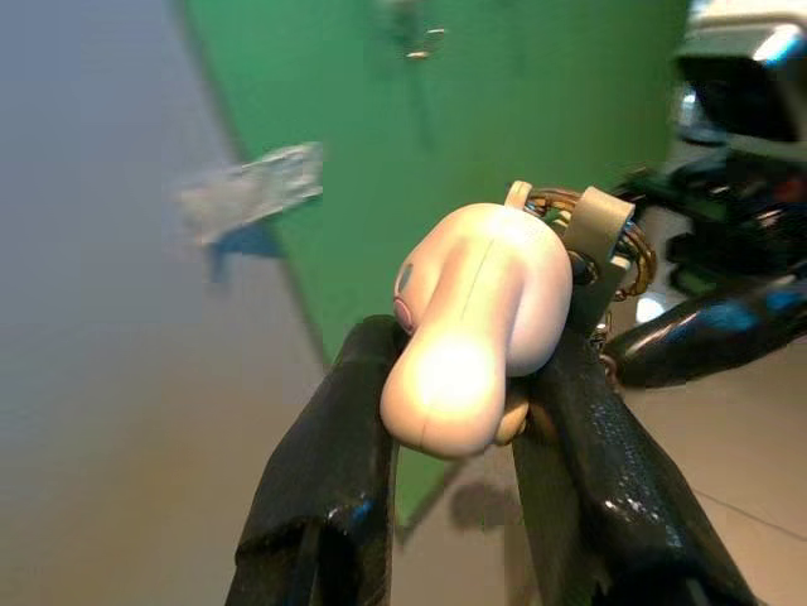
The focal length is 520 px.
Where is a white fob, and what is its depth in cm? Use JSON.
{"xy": [478, 323], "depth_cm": 6.8}
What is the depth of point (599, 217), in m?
0.08
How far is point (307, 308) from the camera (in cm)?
27.5
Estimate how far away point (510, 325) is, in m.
0.07
